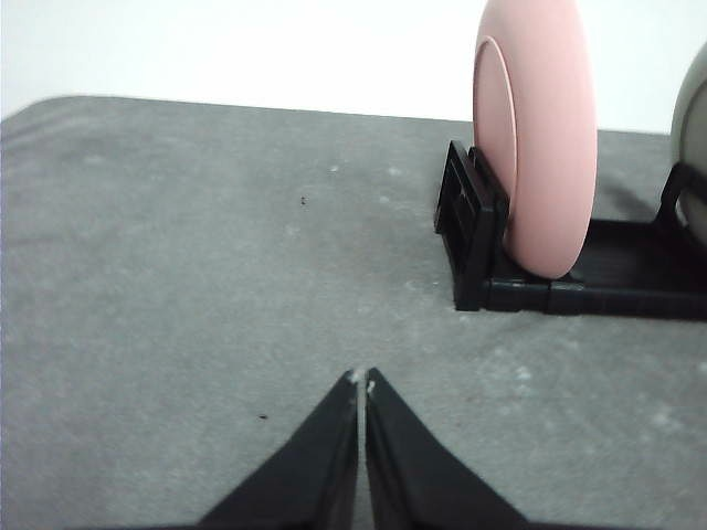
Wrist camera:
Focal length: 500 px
Q1. Trimming one side off the image so that the pink plate at (x=534, y=93) stays in, which side goes, the right or left?
A1. left

Q2. Suppose two copies of the pink plate at (x=534, y=93) slid sideways at the same speed in opposite directions. Which way, right or left, is the one that exits the photo last going?
A2. left

